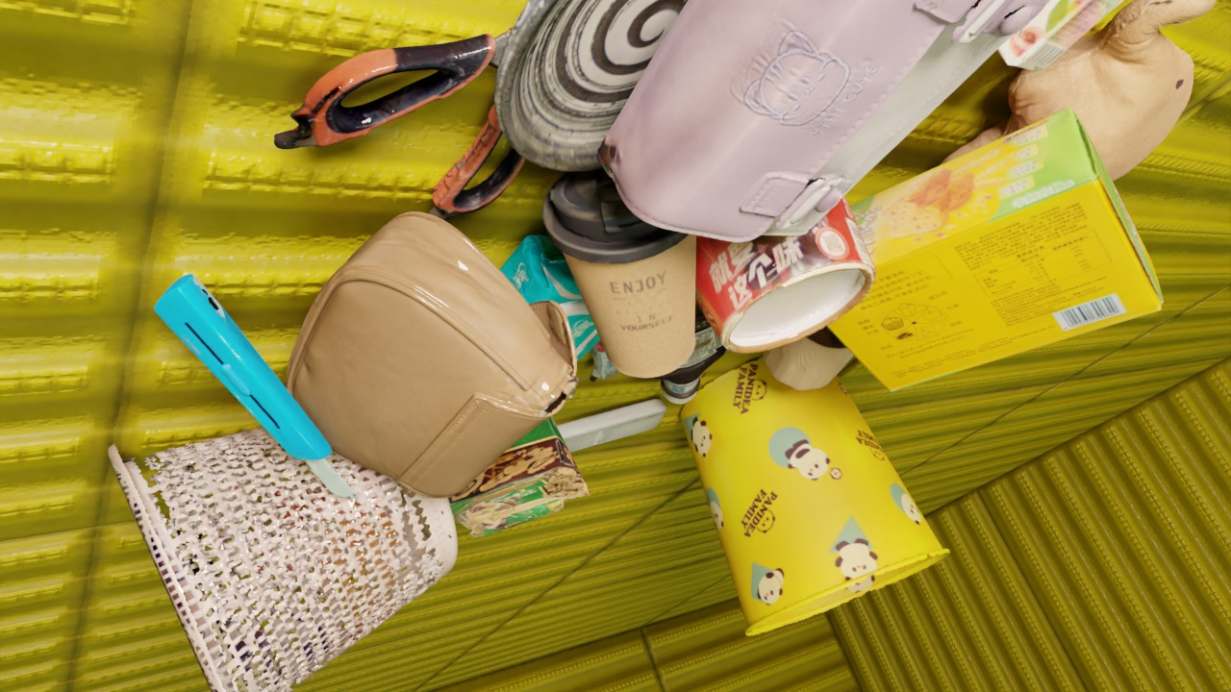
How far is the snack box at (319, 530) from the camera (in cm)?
85.8
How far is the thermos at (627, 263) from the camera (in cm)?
53.6
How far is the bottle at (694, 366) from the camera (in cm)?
79.7
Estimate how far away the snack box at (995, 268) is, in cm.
64.7
